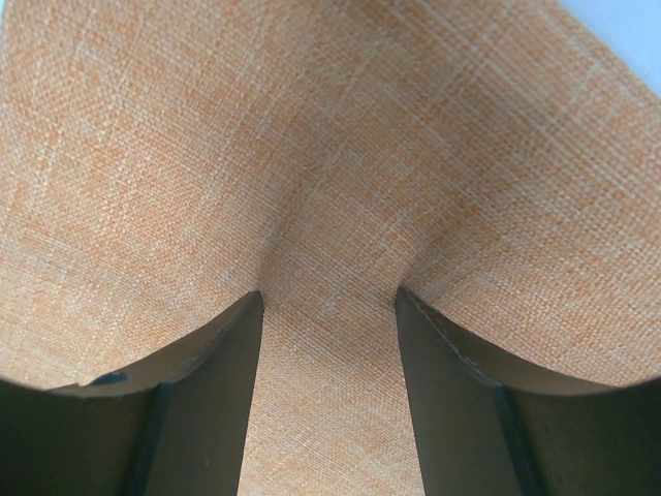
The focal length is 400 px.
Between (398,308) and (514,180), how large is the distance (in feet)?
0.188

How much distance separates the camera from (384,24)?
110 millimetres

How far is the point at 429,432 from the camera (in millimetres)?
103

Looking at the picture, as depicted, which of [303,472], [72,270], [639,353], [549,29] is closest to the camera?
[549,29]

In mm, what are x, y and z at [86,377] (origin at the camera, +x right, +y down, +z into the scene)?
(-117, 59, 191)

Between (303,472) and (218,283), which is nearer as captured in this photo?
(218,283)

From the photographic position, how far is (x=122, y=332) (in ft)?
0.574

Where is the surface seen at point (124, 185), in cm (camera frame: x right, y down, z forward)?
(-7.4, -2.4, 14.4)

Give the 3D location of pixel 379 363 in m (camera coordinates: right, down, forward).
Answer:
(0.019, 0.044, 0.161)

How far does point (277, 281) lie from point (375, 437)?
0.283 feet

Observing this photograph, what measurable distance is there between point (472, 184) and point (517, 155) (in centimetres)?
1.5

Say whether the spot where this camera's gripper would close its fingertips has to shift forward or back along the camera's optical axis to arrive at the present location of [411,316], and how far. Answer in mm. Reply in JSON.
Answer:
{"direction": "back", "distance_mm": 24}

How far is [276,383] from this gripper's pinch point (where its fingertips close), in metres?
0.051

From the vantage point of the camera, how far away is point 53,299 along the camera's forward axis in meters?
0.172

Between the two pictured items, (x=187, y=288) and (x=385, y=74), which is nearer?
(x=385, y=74)

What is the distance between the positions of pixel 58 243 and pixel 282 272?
0.092 metres

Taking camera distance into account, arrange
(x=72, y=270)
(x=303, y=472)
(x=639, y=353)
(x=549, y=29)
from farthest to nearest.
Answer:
(x=303, y=472), (x=72, y=270), (x=639, y=353), (x=549, y=29)

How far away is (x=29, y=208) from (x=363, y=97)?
133 millimetres

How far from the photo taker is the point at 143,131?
13.4 centimetres

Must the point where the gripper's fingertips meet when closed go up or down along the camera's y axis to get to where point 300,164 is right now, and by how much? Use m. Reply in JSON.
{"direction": "up", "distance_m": 0.046}

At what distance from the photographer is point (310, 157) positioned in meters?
0.130

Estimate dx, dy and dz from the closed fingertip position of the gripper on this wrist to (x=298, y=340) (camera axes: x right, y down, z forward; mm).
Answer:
(-12, 17, 13)

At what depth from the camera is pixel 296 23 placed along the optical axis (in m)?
0.113

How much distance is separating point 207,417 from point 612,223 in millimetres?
128

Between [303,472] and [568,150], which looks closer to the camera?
[568,150]

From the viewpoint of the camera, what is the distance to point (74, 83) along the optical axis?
129 millimetres

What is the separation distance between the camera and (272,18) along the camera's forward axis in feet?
0.372
